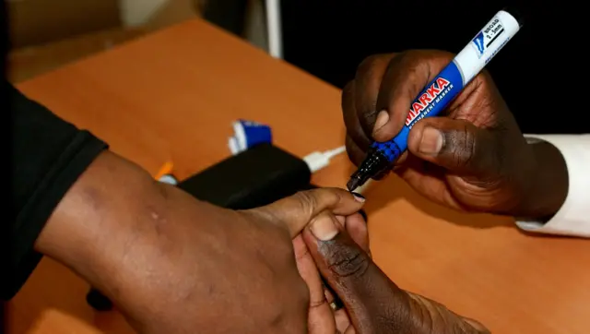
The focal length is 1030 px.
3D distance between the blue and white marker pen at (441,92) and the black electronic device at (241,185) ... 135 mm
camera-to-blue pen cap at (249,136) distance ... 690 mm
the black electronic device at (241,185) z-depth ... 625 mm
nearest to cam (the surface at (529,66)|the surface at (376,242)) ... The surface at (376,242)
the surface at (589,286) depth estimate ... 610 mm
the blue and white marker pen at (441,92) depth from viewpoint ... 578 mm
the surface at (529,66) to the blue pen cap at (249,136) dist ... 269 mm
